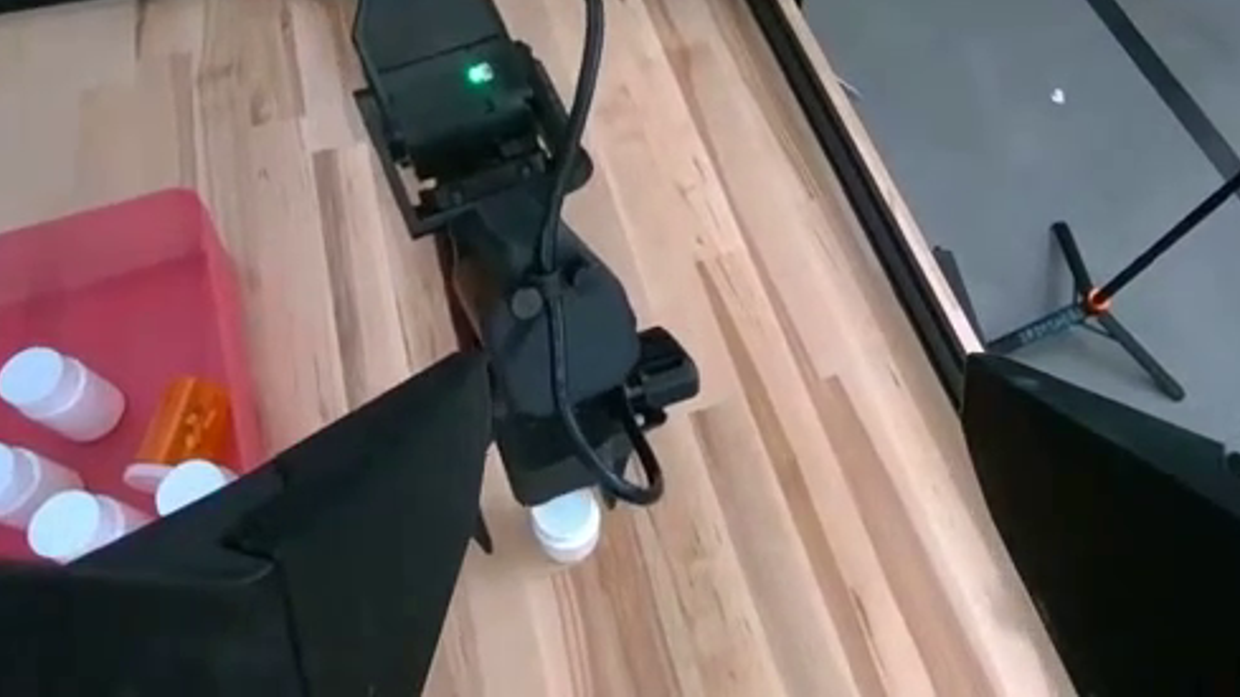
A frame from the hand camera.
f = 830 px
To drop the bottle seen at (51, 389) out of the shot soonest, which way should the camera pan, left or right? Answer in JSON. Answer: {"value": "right"}
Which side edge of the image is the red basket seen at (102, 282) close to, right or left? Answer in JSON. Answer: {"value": "left"}
